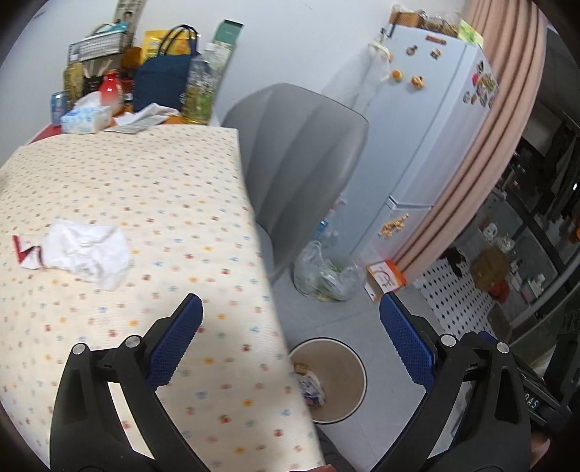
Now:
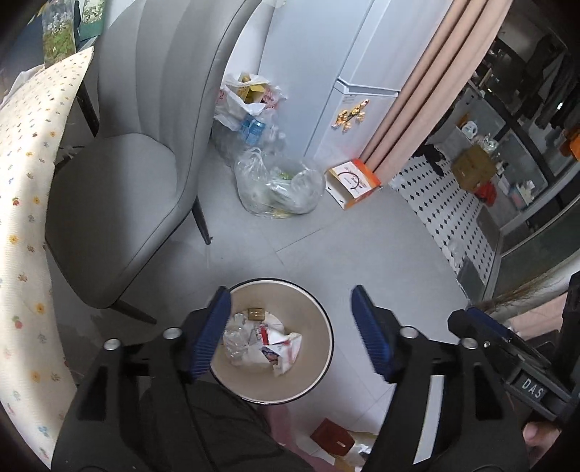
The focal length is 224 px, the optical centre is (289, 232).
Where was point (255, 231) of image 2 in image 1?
[301, 307]
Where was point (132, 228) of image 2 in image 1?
hidden
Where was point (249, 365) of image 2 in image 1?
hidden
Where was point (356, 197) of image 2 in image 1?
[385, 292]
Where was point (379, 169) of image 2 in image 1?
[407, 269]
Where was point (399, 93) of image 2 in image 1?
[433, 206]
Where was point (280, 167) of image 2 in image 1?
[331, 260]
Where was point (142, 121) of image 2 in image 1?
hidden
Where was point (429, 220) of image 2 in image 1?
[443, 316]
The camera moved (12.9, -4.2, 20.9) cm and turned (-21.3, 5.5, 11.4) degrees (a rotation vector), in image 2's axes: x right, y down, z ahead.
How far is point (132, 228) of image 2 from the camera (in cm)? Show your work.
Match in image 1: hidden, so can't triangulate
Depth by eye: about 36.4 cm
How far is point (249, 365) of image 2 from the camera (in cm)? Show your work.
Match in image 1: hidden, so can't triangulate
Depth by eye: about 52.4 cm
